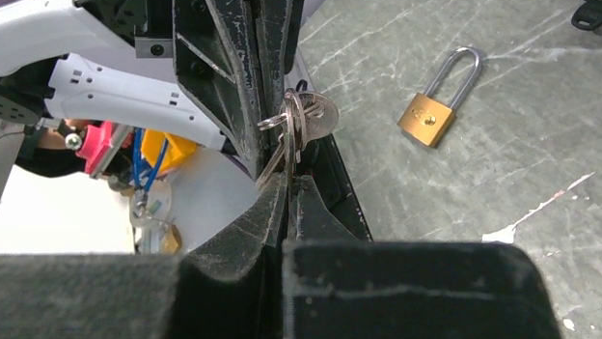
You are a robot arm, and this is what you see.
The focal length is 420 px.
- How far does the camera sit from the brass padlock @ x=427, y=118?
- 45.9 centimeters
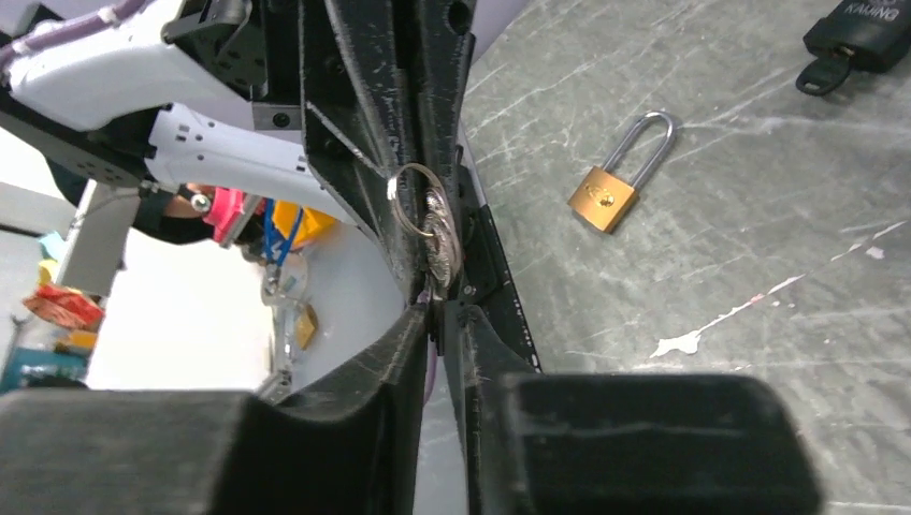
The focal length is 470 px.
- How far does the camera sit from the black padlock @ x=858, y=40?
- 29.6 centimeters
